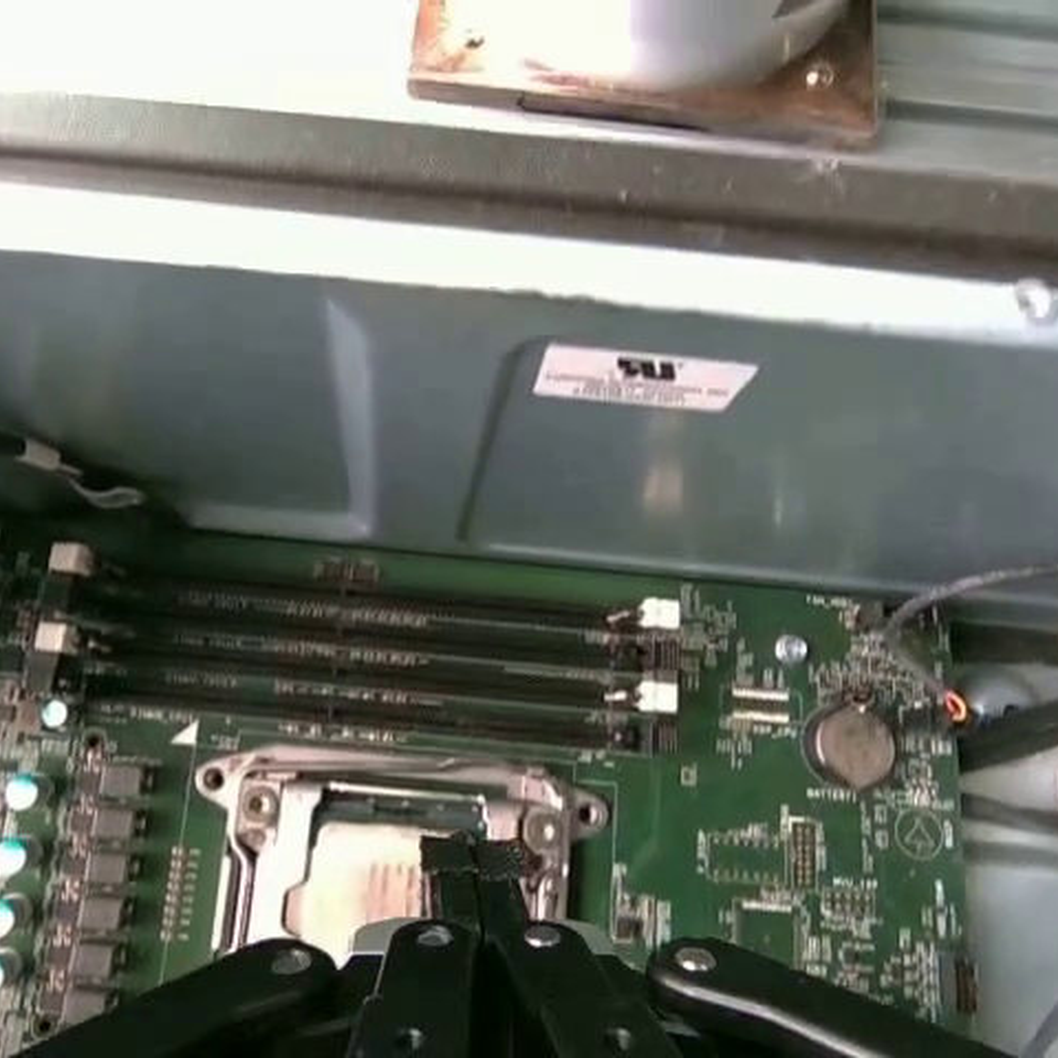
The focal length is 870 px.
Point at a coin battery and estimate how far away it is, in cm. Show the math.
Location: (851, 743)
Endpoints: (810, 723), (893, 765)
Size in pixels = √((893 − 810)² + (765 − 723)²) = 93 px
Real size ≈ 2.2 cm
Distance from the camera = focal length × real size ÷ size in pixels = 870 × 2.2 ÷ 93 = 20.6 cm
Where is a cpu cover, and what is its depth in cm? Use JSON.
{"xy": [254, 801], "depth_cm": 21.3}
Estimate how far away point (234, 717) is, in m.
0.222
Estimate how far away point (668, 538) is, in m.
0.210
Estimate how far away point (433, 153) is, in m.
0.090
